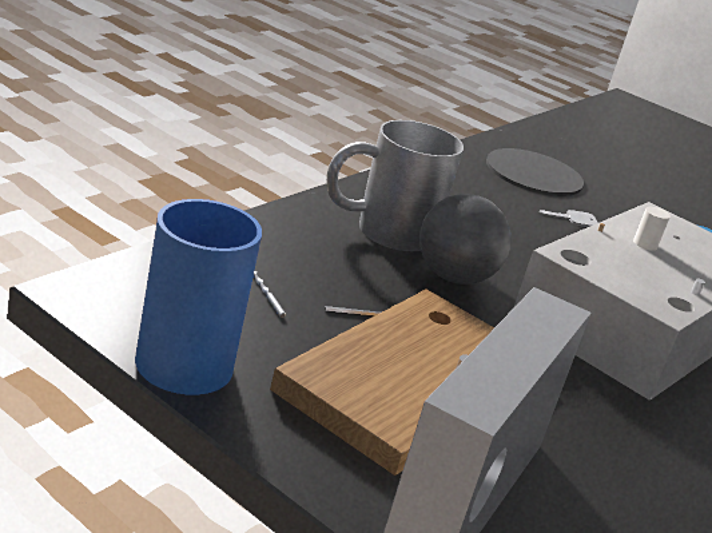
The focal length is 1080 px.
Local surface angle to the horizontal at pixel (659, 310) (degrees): 1 degree
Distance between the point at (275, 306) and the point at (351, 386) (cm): 11.5 centimetres
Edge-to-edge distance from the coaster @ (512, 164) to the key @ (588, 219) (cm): 3.6 centimetres
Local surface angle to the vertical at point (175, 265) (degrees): 0 degrees
